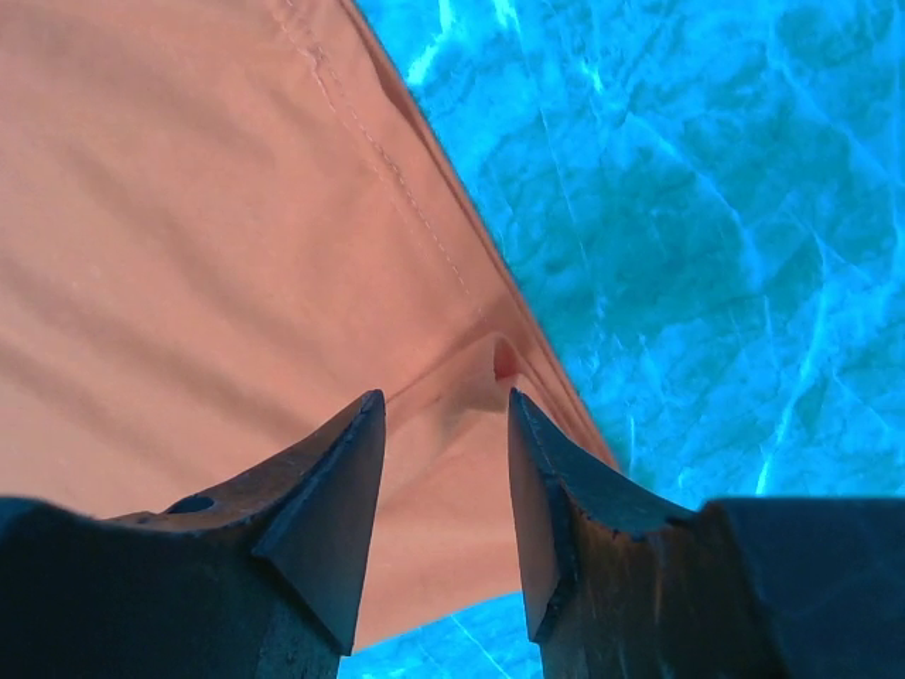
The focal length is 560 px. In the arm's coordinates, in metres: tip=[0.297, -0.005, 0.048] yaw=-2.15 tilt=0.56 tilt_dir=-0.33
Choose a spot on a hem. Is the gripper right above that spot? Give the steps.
Hem: pixel (539, 360)
Where the gripper would land: (467, 353)
Error right in the image ≈ 0.024 m
Error up in the image ≈ -0.001 m
Image right, in the arm's axes = (cos(yaw), sin(yaw)) = (cos(-2.15), sin(-2.15)) = (-0.547, -0.837)
Image up, in the arm's axes = (-sin(yaw), cos(yaw)) = (0.837, -0.547)
Move = error right · image right + error up · image up = 0.024 · (-0.547, -0.837) + (-0.001) · (0.837, -0.547) = (-0.014, -0.020) m
New position = tip + move = (0.297, -0.005) + (-0.014, -0.020) = (0.283, -0.025) m
Length of the move = √((-0.014)² + (-0.020)²) = 0.024 m
Lined up (within 0.02 m)? 0.024 ≥ 0.02, so no
